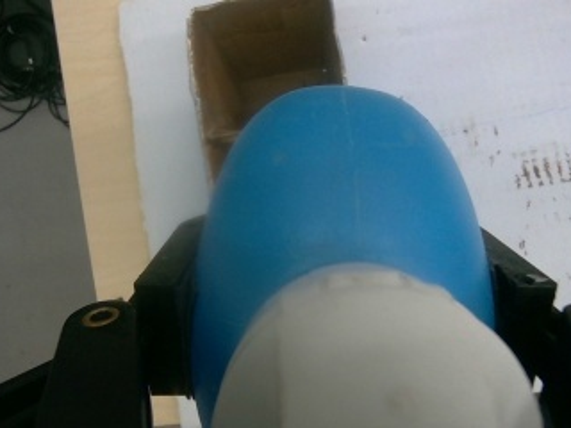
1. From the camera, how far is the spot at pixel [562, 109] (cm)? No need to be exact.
41 cm.
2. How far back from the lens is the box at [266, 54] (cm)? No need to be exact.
37 cm.
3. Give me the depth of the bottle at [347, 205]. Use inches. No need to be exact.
3 in.
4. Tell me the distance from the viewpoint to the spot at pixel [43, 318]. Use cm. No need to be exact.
118 cm.
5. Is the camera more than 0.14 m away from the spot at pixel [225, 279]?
No.
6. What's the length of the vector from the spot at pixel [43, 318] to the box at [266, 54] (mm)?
1177 mm.
